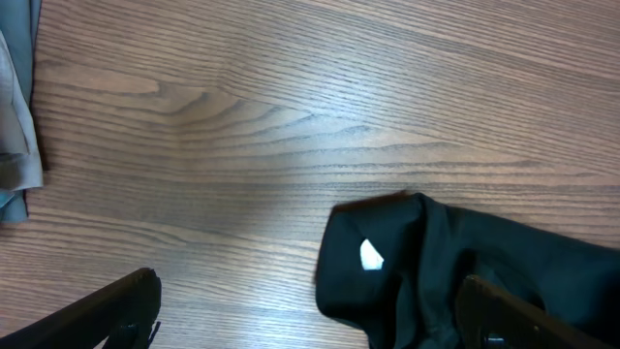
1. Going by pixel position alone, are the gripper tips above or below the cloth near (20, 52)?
In the camera image, the gripper tips are below the cloth near (20, 52).
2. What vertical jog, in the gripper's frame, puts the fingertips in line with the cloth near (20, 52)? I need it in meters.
The up/down offset of the cloth near (20, 52) from the tool axis, in the gripper frame, is 0.051 meters up.
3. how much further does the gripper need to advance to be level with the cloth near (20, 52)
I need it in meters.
0.186 meters.
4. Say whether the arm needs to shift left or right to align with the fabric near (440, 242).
Right, as far as I can tell.
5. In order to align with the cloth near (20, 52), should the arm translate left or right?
left
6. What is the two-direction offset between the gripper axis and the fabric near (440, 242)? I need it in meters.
It's 0.129 meters to the right and 0.127 meters down.
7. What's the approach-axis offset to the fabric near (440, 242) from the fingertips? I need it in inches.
Approximately 7.2 inches.
